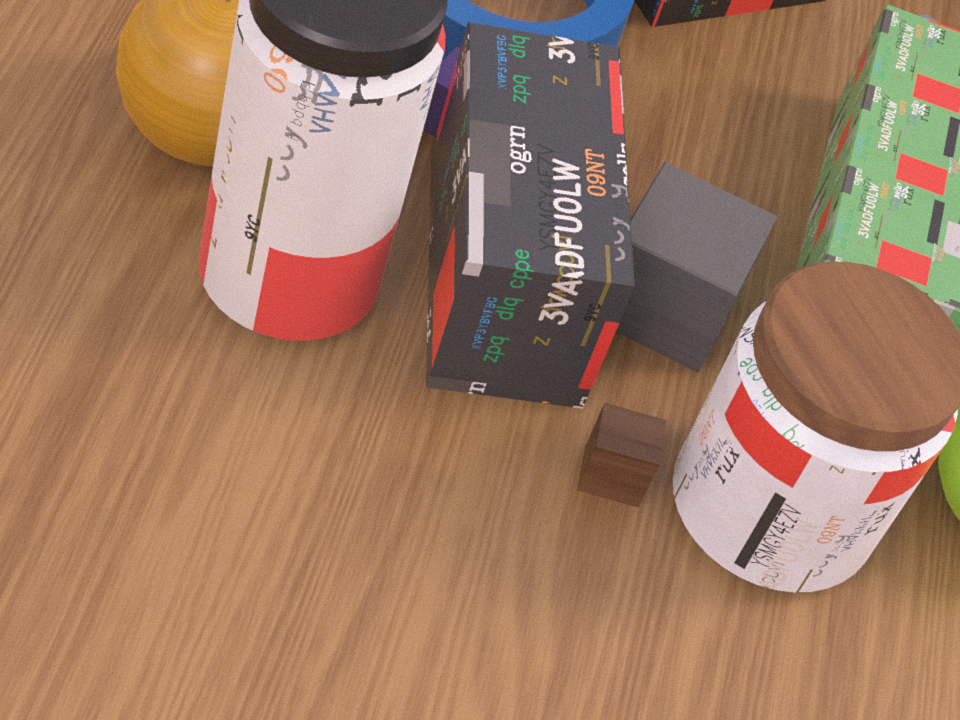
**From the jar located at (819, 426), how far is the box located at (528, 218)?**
Around 13.0 cm, point to point.

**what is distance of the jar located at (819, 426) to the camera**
That's 63.1 cm.

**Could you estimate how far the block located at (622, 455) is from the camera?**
About 69.0 cm.

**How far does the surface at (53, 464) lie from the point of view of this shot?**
Maybe 66.9 cm.

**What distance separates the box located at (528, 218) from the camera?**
About 68.7 cm.

